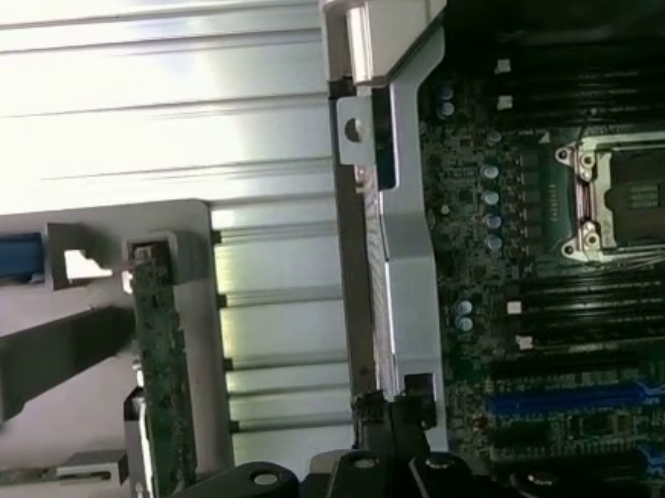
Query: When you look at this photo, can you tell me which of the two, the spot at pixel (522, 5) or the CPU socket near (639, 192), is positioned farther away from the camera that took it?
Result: CPU socket near (639, 192)
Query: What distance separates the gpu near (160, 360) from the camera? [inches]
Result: 12.3
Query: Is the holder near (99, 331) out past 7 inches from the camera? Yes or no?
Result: yes
